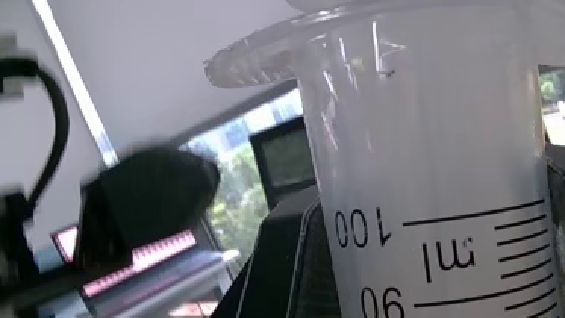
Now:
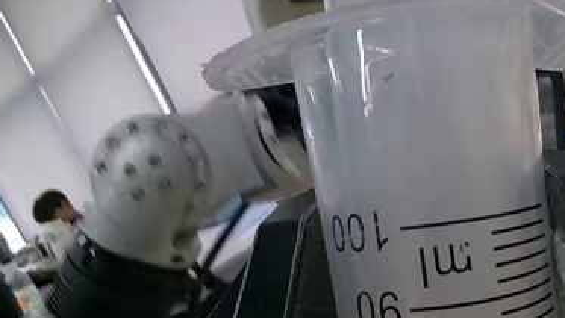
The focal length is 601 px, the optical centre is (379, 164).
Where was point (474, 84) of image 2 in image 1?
moved
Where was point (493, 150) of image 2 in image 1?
moved
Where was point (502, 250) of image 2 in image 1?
moved
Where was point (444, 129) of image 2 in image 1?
moved
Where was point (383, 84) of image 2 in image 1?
moved
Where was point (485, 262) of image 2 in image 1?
moved
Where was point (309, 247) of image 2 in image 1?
on the gripper
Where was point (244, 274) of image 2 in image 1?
on the gripper
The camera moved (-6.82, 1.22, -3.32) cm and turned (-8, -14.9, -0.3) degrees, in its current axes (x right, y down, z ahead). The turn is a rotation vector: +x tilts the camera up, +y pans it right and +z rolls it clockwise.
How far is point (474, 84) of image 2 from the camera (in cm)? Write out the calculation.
Match in image 1: it moved, so can't triangulate
Depth by eye ≈ 7.9 cm
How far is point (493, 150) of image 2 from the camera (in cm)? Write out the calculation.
Match in image 1: it moved, so can't triangulate
Depth by eye ≈ 7.9 cm
